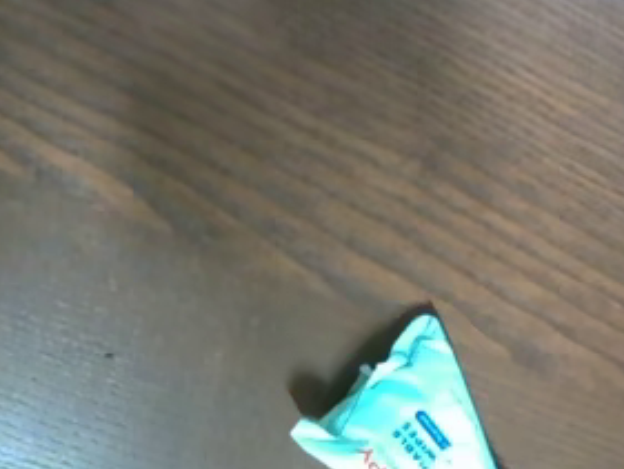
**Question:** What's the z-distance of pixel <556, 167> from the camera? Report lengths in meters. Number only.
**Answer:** 0.345

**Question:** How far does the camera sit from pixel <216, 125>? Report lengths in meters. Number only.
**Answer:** 0.305

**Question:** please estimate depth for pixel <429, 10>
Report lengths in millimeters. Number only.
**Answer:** 335

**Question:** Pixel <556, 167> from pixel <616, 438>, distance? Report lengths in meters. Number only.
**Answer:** 0.130

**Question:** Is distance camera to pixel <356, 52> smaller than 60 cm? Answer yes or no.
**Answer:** yes

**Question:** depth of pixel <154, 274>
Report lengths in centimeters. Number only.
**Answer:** 29.3

